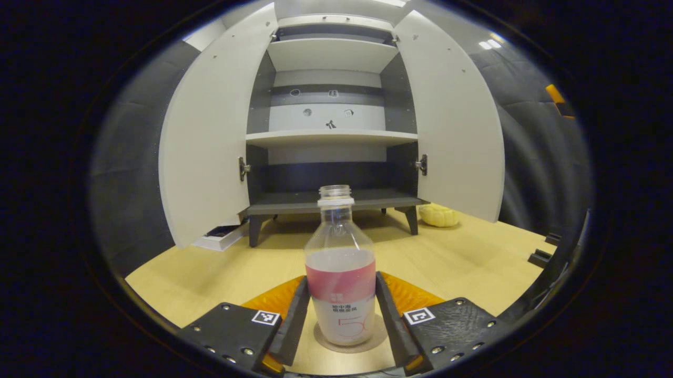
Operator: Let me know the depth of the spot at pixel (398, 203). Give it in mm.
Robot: 438 mm
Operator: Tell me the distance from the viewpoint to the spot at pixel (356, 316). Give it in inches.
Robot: 4.3 in
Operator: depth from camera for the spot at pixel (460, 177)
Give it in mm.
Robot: 293 mm
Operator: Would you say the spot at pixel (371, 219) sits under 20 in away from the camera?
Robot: No
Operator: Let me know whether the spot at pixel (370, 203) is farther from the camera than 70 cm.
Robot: No
